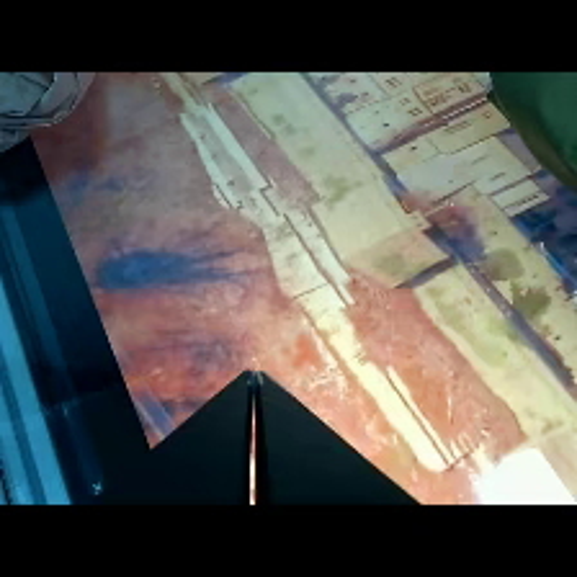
distance the spot at pixel (261, 150) to the spot at pixel (369, 130) (inches) = 4.0
camera depth of the spot at pixel (261, 150) (inches) = 21.2
depth of the spot at pixel (379, 397) (inches) = 16.4
camera-to-spot at pixel (343, 114) distance (inches) = 21.7
the spot at pixel (395, 410) depth estimate (inches) = 16.2
estimated 3D distance, the spot at pixel (379, 397) to the spot at pixel (336, 374) (inches) = 1.4
the spot at pixel (336, 374) camera distance (inches) = 16.8
the spot at pixel (245, 230) / the spot at pixel (343, 114) distance (inches) = 6.2
